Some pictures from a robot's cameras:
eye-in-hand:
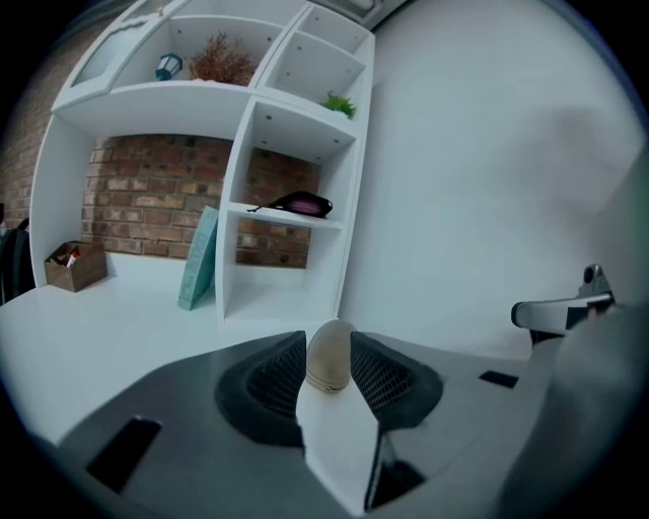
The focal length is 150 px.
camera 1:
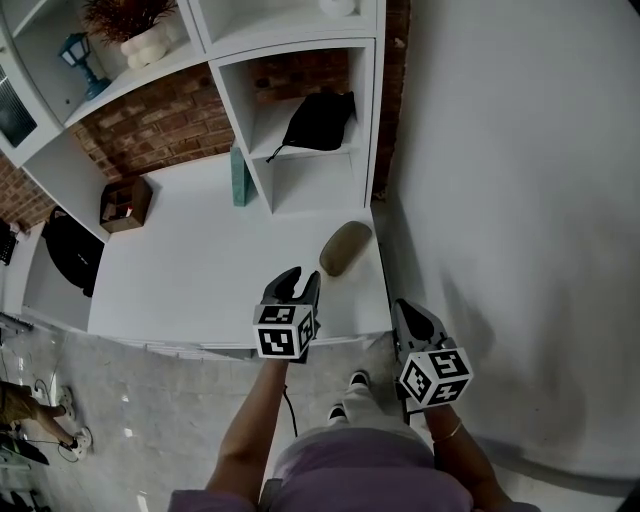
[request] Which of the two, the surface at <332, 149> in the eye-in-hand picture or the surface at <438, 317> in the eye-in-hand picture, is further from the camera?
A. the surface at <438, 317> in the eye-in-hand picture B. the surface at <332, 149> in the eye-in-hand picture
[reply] B
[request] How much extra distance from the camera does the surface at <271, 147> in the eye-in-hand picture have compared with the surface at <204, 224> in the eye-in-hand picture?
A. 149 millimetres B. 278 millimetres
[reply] A
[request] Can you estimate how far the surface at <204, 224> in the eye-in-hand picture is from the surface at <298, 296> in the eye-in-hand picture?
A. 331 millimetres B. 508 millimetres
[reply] A
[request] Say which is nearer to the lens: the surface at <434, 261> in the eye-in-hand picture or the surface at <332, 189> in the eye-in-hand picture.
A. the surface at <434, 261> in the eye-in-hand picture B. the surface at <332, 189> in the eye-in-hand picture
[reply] A
